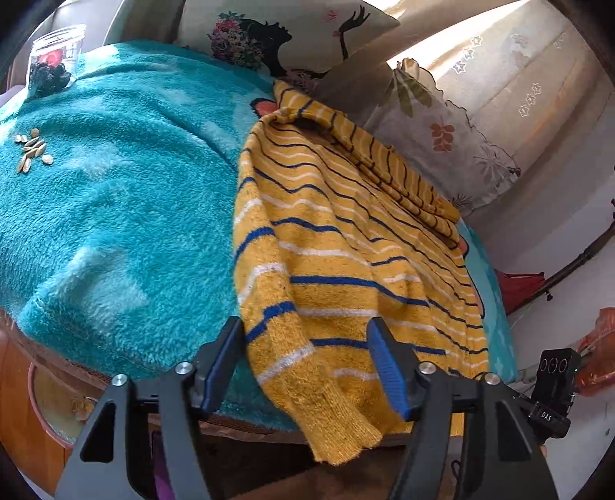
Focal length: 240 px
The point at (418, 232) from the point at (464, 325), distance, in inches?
5.6
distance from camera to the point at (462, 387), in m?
0.062
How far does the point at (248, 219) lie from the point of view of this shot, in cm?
13.2
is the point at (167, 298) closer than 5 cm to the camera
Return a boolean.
false
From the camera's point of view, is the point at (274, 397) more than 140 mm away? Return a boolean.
false
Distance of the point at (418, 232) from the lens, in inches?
11.8
